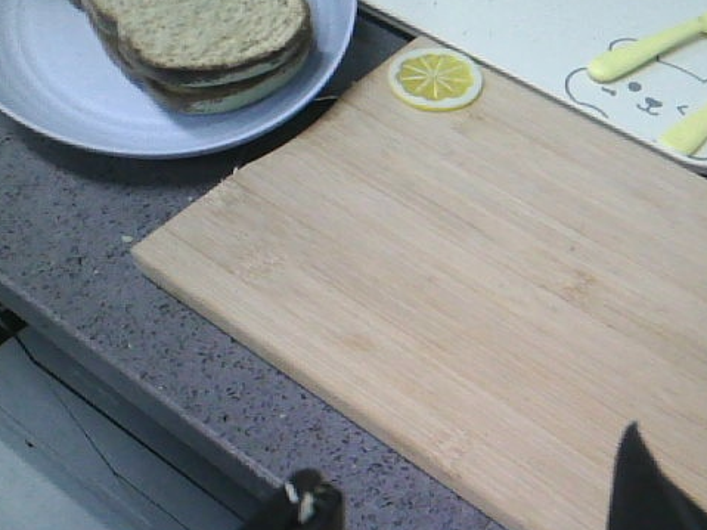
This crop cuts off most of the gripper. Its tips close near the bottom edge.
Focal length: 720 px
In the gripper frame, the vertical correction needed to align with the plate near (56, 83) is 1.9in up.
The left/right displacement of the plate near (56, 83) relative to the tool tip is 9.7in left.
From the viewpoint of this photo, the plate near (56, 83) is 17.3in away.
